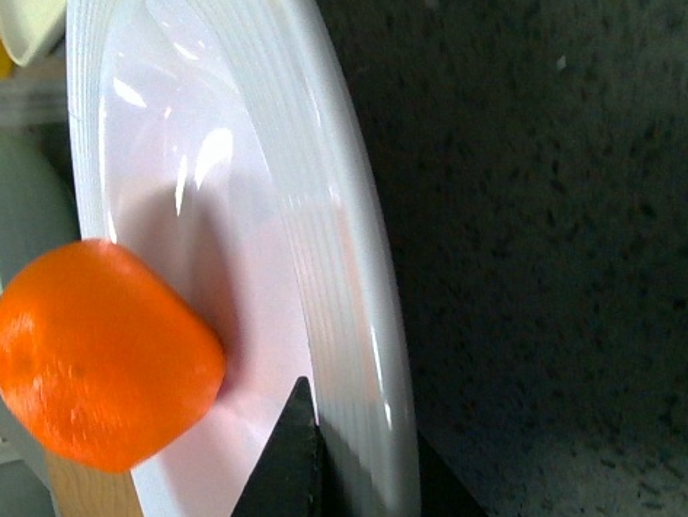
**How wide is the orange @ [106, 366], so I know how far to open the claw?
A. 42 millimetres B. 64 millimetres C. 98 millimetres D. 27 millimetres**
B. 64 millimetres

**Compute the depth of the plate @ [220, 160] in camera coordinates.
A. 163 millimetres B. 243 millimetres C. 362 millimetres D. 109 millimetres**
A. 163 millimetres

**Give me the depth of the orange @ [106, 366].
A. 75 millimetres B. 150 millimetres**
B. 150 millimetres

